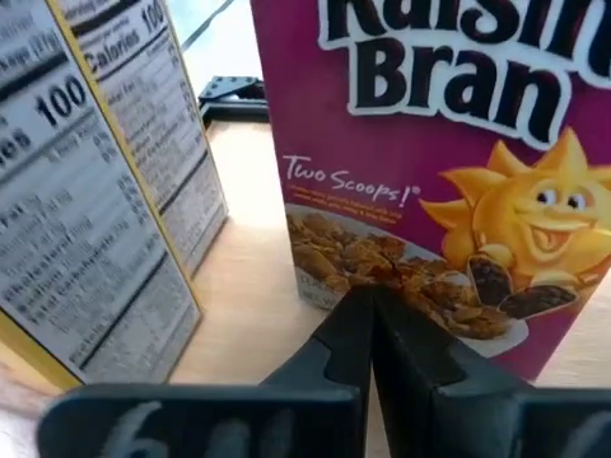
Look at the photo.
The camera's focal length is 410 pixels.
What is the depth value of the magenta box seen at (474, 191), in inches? 3in
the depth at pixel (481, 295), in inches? 4in
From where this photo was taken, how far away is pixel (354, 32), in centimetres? 6cm
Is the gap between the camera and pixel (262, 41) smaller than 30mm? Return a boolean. false
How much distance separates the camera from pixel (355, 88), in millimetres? 72mm
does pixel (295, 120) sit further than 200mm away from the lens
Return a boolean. false
